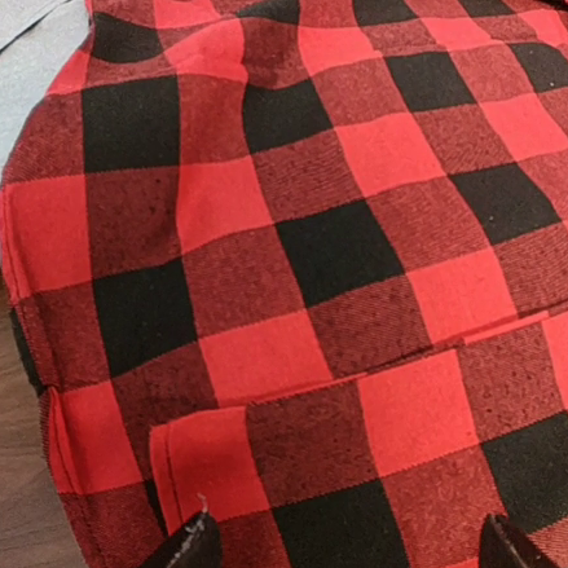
Only counting the approach direction, the cloth near (375, 271) is forward of the fingertip plane by 9.3 cm.
The lateral and vertical move bringing the gripper in line with the cloth near (375, 271) is 1.0 cm right and 3.4 cm up.
